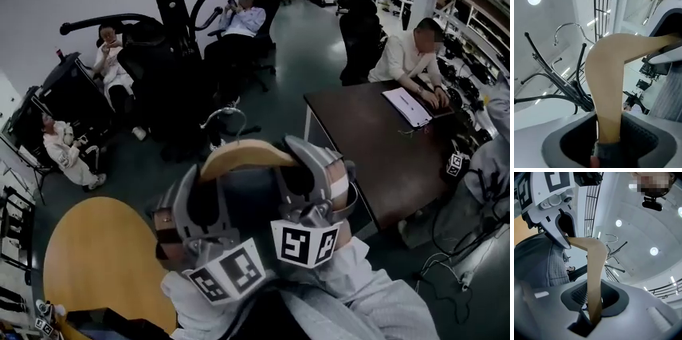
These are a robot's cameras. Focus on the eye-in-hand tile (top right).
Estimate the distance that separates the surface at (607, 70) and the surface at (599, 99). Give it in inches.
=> around 1.3 inches
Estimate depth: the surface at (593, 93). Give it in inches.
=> around 4.1 inches
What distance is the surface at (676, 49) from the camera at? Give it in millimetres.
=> around 93 millimetres
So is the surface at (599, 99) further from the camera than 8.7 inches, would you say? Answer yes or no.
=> no
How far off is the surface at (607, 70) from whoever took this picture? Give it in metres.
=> around 0.103 metres
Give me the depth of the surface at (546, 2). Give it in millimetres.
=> around 2976 millimetres
